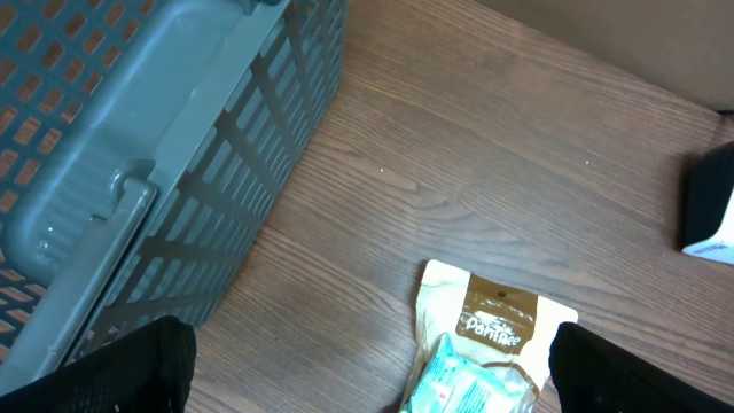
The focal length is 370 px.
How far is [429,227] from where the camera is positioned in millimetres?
413

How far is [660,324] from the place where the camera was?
0.394 meters

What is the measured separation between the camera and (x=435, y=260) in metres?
0.398

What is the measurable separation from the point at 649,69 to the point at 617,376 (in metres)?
0.512

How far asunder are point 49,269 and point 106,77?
0.705ft

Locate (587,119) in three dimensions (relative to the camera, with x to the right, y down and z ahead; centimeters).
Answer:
(26.2, -10.5, 44.2)

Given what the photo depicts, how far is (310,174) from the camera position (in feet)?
1.393

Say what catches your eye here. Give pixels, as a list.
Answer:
- grey plastic basket (150,150)

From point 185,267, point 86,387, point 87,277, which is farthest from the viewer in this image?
point 185,267

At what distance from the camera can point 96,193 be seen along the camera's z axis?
1.321 feet

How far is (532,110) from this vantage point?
0.444 m

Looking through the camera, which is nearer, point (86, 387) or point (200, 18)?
point (86, 387)

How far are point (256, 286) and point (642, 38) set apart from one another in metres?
0.513

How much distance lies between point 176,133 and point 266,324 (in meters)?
0.262

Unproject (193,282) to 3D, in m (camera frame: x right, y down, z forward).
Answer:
(-0.135, 0.058, 0.287)

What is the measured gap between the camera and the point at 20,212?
385 mm

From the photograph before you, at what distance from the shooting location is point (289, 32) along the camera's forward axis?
222mm

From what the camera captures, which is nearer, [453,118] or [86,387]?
[86,387]
